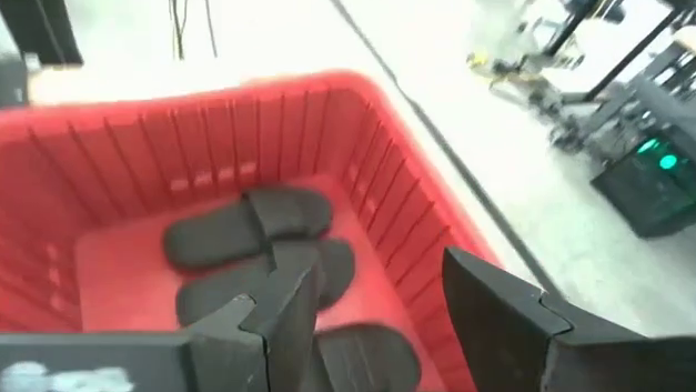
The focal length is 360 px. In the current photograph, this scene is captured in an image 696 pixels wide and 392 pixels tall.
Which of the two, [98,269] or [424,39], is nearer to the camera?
[98,269]

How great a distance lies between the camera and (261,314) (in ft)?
0.21

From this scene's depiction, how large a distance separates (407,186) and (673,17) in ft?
8.25

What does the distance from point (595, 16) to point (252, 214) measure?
3087 mm

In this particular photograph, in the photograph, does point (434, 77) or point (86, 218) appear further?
point (434, 77)

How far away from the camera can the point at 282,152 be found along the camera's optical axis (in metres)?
0.53

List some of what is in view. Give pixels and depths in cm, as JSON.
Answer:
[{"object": "slides", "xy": [252, 222], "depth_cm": 50.8}]

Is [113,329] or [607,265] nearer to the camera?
[113,329]

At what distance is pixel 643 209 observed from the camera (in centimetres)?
194.6

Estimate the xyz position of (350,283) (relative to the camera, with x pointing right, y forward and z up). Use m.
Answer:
(0.003, 0.507, -0.123)

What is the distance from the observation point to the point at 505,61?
2.78 metres

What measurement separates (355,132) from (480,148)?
5.809 feet

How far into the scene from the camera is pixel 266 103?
1.449ft

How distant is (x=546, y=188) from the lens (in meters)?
2.05

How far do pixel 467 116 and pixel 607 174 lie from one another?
2.971 feet

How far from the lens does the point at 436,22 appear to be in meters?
2.93

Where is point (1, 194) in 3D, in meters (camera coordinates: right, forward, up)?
(-0.327, 0.337, 0.001)

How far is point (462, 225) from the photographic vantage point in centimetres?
38.2
